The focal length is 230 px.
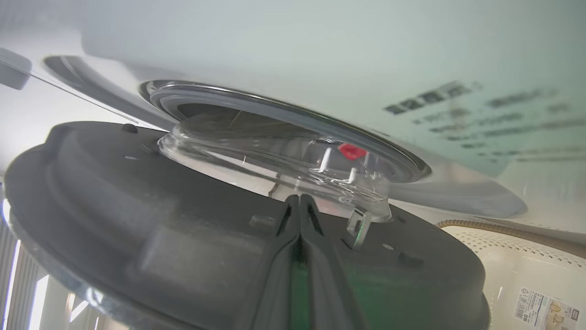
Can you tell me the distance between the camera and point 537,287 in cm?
36.5

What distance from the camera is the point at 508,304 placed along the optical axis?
392 millimetres

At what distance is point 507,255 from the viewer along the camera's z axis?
38.1cm

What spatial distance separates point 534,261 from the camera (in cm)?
36.5
